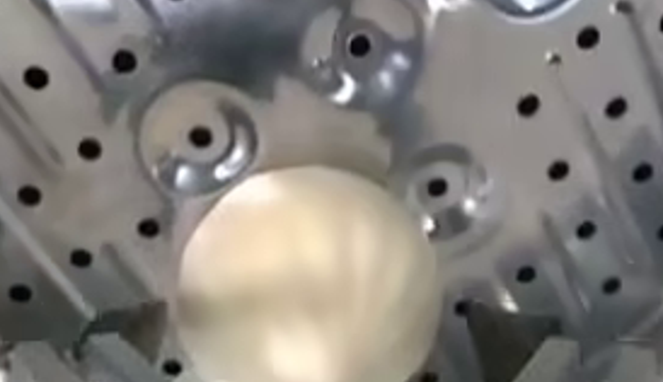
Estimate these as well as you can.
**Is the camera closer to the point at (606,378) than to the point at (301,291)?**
yep

